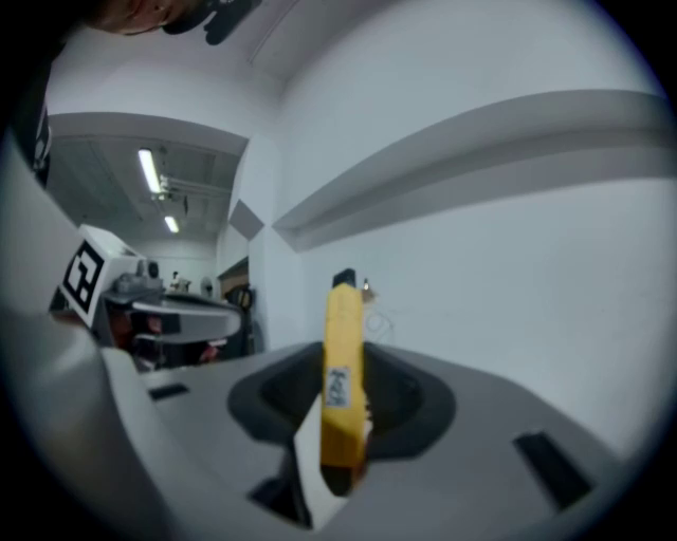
Point to a knife.
(x=341, y=370)
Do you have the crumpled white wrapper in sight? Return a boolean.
False
What's the z-distance of the spot at (x=261, y=172) from the camera?
Approximately 785mm
